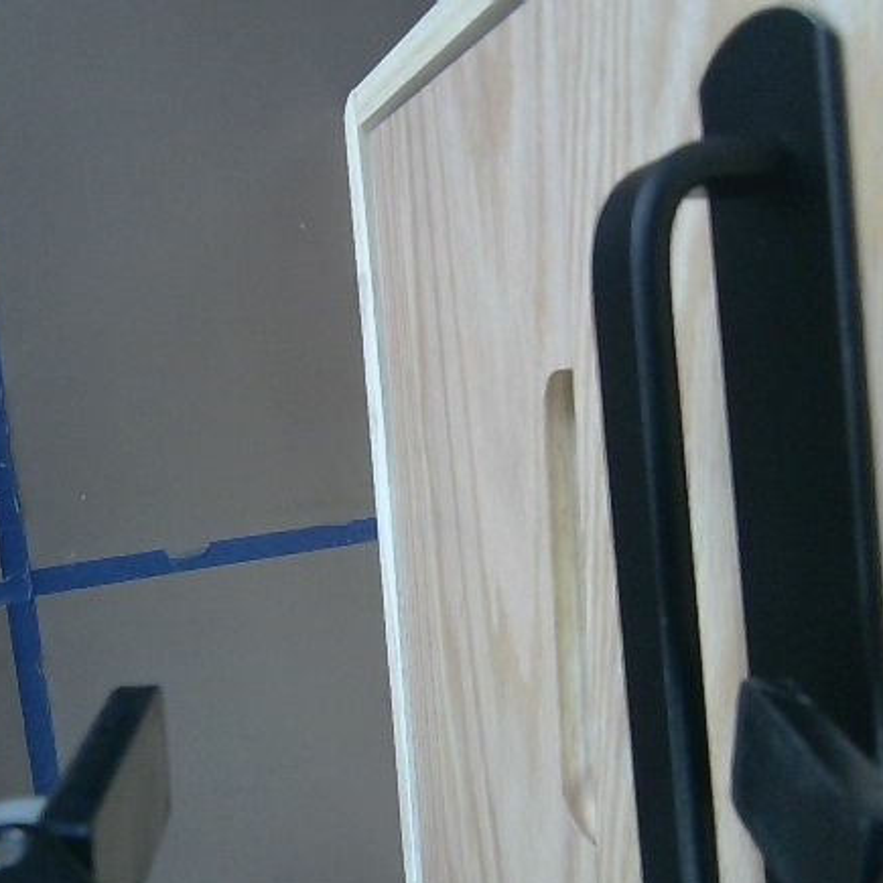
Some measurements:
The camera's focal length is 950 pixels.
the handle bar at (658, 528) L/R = Right
